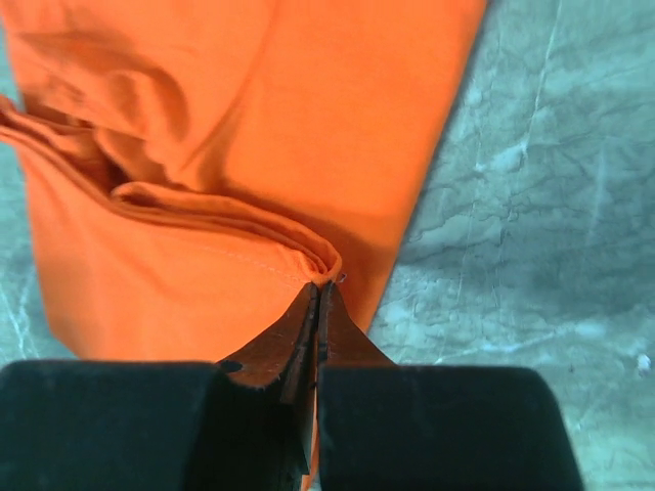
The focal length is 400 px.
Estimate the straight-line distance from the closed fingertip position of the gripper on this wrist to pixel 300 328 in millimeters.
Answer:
51

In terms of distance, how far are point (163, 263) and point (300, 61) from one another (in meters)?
0.129

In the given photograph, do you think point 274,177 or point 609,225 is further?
point 274,177

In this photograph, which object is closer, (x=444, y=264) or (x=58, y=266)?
(x=444, y=264)

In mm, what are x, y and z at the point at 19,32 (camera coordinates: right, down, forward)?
(-159, -107, 201)

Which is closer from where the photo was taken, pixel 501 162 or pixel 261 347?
pixel 261 347

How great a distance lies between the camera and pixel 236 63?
0.152m

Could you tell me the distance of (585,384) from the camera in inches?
5.71

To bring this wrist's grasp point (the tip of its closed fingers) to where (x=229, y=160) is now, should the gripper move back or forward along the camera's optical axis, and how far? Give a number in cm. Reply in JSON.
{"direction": "forward", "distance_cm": 2.4}

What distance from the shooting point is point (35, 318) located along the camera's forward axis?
1.162ft

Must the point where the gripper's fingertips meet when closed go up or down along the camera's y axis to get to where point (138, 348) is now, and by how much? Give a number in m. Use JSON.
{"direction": "down", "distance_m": 0.049}

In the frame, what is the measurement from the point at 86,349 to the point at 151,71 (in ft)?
0.696

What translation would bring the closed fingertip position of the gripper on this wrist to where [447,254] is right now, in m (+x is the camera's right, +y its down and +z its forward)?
(0.047, -0.014, 0.001)

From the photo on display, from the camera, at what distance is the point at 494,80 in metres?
0.120

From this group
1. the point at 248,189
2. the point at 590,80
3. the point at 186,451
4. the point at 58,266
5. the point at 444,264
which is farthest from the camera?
the point at 58,266

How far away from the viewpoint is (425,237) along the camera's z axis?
0.152m

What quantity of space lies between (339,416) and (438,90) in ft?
0.386

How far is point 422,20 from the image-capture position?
0.393 feet

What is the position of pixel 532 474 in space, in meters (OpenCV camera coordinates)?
(0.014, 0.016, 0.028)

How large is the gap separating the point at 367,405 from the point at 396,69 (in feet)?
0.395

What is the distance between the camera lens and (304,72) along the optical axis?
5.61 inches

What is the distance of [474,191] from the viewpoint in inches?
5.37

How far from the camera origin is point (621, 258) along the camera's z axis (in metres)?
0.124

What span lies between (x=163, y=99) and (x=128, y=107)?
19 millimetres

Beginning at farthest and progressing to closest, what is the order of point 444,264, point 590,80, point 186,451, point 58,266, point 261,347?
1. point 58,266
2. point 444,264
3. point 590,80
4. point 261,347
5. point 186,451

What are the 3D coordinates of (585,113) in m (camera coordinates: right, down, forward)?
(0.071, -0.037, 0.113)

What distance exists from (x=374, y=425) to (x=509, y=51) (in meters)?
0.120
